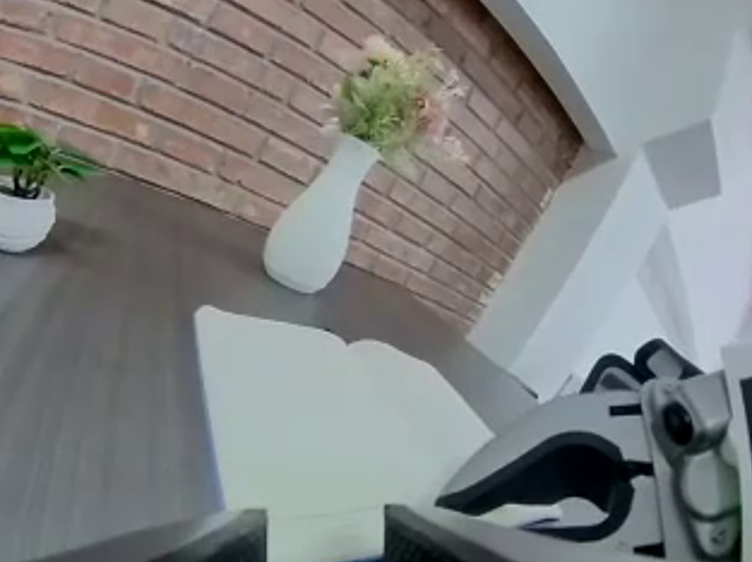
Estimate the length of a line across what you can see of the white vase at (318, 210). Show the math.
Physical size ~ 8.0 cm
Opposite edges: (296, 200), (352, 227)
Apparent size = sqrt((352 - 296)**2 + (227 - 200)**2) = 62 px
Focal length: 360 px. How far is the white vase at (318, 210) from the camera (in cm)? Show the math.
Distance = focal length * physical size / apparent size = 360 * 8.0 / 62 = 46.5 cm
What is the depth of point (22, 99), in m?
0.435
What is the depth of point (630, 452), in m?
0.128
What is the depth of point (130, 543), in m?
0.081
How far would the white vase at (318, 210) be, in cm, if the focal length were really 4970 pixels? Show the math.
Distance = focal length * physical size / apparent size = 4970 * 8.0 / 62 = 641.3 cm
